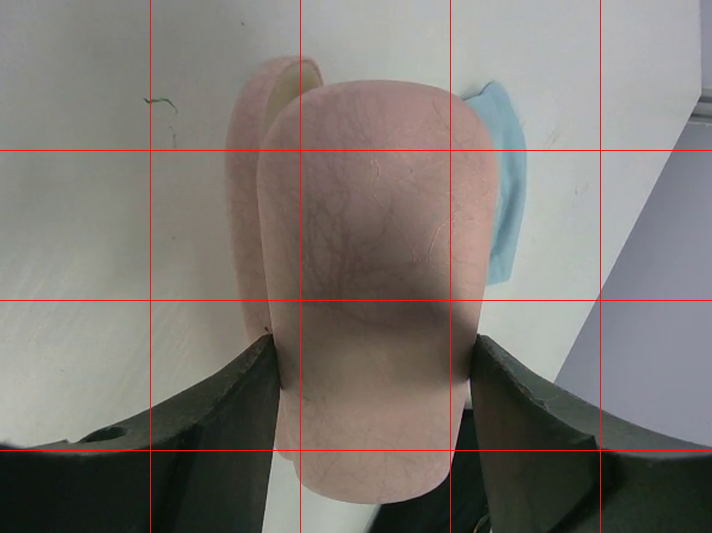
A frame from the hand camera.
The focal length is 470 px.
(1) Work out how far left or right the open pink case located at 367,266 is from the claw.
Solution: Left: 2 mm
